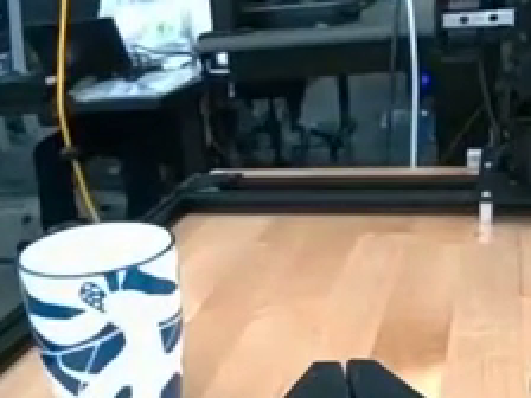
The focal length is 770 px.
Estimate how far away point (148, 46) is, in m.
2.536
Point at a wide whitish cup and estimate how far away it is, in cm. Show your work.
Pixel: (96, 268)
Edges: (36, 342), (180, 327)
Size in pixels = sqrt((180 - 36)^2 + (342 - 327)^2) = 145 px
Physical size ≈ 7.6 cm
Distance from the camera = focal length * physical size / size in pixels = 770 * 7.6 / 145 = 40.4 cm
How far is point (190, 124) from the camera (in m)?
2.145
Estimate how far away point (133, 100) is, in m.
2.063
